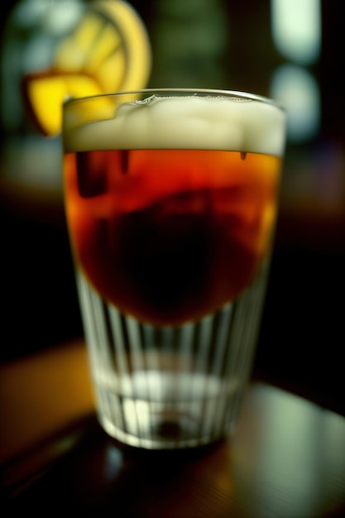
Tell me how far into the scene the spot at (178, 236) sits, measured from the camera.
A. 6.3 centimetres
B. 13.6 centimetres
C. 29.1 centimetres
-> C
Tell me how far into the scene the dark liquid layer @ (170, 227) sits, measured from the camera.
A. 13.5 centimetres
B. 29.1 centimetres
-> B
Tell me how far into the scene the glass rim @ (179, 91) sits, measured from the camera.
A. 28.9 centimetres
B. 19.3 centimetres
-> A
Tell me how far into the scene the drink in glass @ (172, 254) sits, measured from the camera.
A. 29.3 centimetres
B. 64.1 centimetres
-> A
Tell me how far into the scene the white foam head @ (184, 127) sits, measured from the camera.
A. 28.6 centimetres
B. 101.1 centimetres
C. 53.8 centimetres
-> A
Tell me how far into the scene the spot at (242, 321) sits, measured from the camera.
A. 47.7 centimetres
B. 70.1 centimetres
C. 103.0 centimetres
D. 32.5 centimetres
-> D
